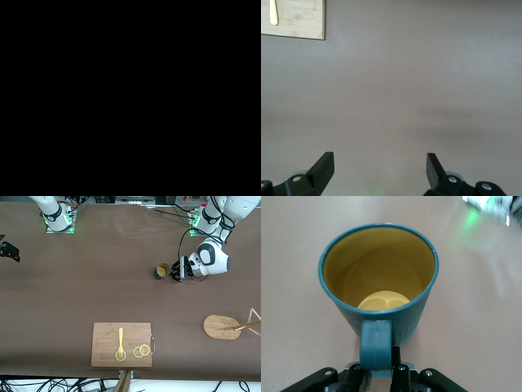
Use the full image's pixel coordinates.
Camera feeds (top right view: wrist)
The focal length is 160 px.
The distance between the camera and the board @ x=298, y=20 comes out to 526 millimeters.
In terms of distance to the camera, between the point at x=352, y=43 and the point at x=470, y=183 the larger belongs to the point at x=470, y=183.
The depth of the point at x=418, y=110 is 597 millimeters.
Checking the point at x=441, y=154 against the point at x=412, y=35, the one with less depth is the point at x=412, y=35.
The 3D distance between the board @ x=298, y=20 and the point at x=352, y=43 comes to 191 millimeters.
